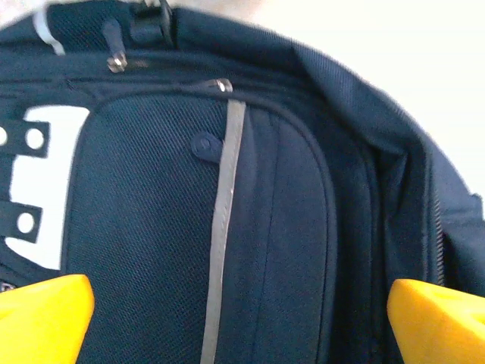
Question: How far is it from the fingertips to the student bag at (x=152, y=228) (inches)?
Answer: 3.5 inches

